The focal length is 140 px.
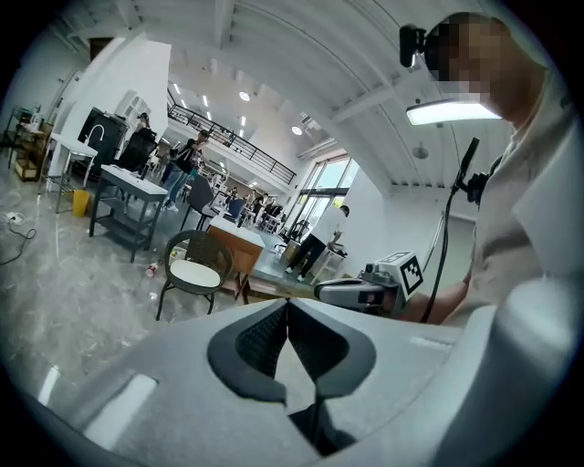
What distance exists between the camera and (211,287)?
2.970ft

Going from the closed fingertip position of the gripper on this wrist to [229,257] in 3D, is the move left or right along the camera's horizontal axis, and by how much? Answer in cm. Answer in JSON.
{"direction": "left", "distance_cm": 54.1}

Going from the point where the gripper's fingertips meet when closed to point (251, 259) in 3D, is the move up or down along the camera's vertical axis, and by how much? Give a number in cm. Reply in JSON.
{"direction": "down", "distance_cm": 24.1}

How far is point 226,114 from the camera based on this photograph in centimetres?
518.1

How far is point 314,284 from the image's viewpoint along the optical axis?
8.448 ft

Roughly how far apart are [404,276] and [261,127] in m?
8.088

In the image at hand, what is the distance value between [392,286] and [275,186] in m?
7.452

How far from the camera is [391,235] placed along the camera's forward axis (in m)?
2.264

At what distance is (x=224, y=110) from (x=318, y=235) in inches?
296.12

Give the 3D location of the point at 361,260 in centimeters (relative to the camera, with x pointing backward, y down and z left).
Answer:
(-261.1, 58.3, -147.4)

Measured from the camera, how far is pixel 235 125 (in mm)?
5642

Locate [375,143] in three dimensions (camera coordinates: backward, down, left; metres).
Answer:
(-1.799, -1.441, -1.388)

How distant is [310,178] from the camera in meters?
6.675

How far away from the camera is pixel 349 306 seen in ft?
0.577

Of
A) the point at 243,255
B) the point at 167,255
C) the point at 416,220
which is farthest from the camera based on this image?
the point at 416,220

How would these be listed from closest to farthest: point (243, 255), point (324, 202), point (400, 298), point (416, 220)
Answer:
1. point (400, 298)
2. point (243, 255)
3. point (416, 220)
4. point (324, 202)

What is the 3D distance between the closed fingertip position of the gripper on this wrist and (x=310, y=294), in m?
2.412

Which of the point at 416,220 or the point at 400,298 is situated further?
the point at 416,220

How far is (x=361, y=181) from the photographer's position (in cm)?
342.7

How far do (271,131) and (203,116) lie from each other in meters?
3.631

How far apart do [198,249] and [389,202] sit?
335.5cm

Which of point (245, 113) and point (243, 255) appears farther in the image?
point (245, 113)

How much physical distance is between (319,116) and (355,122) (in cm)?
55.3

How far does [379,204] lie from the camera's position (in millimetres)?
2725

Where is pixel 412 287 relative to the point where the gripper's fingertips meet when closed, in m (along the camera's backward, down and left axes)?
(-0.059, 0.036, -0.190)

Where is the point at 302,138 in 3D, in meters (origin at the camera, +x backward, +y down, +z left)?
(-6.462, -4.994, -0.664)

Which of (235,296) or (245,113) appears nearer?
(235,296)
